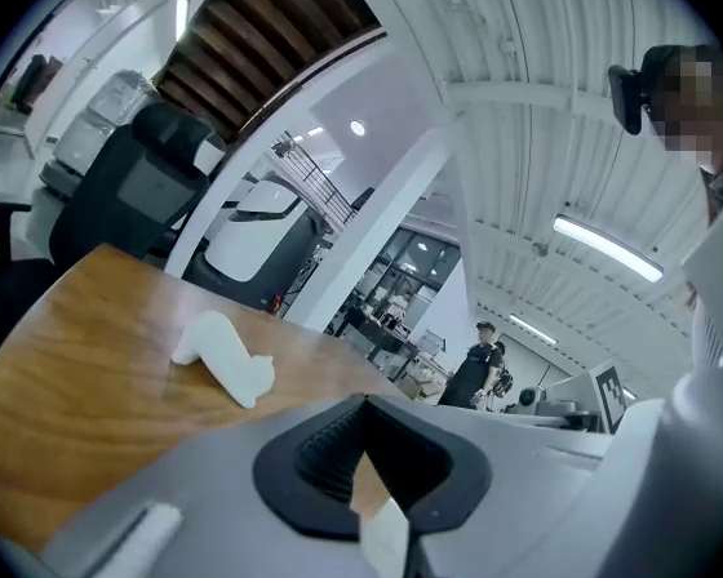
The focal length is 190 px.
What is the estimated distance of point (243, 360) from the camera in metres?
0.267

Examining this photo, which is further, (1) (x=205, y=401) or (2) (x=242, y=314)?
(2) (x=242, y=314)

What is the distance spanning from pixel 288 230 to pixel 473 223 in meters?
2.665

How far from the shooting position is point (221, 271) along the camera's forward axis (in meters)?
1.210

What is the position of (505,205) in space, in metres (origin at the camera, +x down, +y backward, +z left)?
(-1.066, -2.017, -1.784)

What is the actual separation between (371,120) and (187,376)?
615.6cm

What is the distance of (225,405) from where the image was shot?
211mm

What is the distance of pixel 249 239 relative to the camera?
1.266 metres

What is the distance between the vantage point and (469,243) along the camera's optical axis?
9.569 ft

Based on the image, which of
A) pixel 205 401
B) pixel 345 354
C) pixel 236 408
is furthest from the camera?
pixel 345 354

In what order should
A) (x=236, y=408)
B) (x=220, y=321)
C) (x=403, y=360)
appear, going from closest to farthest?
(x=236, y=408), (x=220, y=321), (x=403, y=360)

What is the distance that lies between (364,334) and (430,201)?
569.7cm

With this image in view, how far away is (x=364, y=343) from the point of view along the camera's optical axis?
5.971ft

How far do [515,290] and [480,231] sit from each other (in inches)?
70.78

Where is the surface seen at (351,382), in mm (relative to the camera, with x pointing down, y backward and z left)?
(283, -549, 30)

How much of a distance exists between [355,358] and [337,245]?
2.917ft

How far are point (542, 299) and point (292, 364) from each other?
4506 millimetres

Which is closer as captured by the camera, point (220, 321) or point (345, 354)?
point (220, 321)

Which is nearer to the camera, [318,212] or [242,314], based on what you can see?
[242,314]

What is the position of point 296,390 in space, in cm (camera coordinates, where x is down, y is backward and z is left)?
(20.4, -35.4, 13.3)

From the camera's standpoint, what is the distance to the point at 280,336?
0.533m

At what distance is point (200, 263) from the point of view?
117.3 centimetres

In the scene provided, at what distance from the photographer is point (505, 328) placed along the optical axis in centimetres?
445.3
